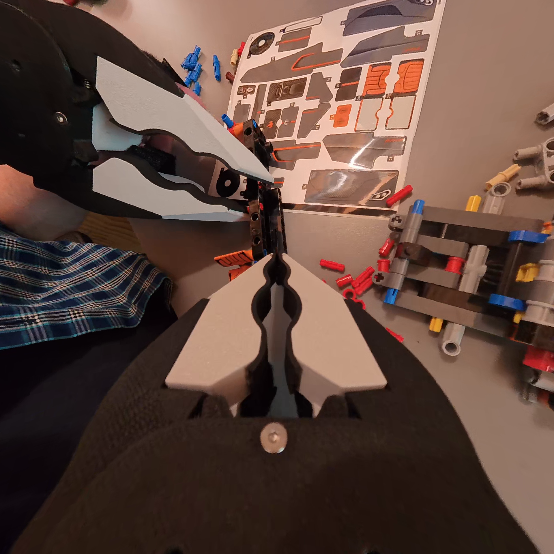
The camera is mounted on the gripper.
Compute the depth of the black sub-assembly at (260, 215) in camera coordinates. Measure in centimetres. 15.2 centimetres.
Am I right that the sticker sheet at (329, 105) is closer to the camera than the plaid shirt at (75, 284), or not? Yes.
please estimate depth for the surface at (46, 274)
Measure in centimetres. 20.0 centimetres.
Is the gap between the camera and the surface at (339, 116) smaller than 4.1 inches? No.
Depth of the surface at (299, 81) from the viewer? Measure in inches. 7.1 inches.
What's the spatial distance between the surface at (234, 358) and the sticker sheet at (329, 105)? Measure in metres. 0.185 metres.
